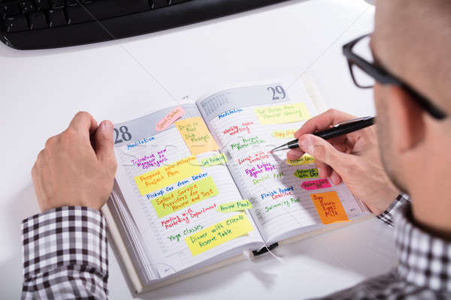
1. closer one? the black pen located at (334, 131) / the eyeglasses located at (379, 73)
The eyeglasses
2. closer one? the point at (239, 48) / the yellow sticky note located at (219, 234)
The yellow sticky note located at (219, 234)
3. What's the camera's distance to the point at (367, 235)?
725 mm
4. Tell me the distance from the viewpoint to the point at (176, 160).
724 mm
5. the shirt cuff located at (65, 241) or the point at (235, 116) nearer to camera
The shirt cuff located at (65, 241)
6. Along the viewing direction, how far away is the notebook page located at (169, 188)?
707 mm
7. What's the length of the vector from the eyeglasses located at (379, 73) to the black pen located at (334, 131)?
199 mm
